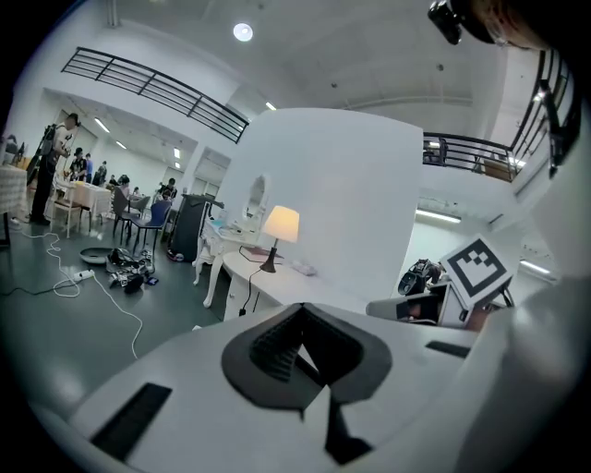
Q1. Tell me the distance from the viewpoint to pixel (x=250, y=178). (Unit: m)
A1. 2.05 m

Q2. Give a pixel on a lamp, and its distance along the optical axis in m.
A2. (x=280, y=227), 0.70 m

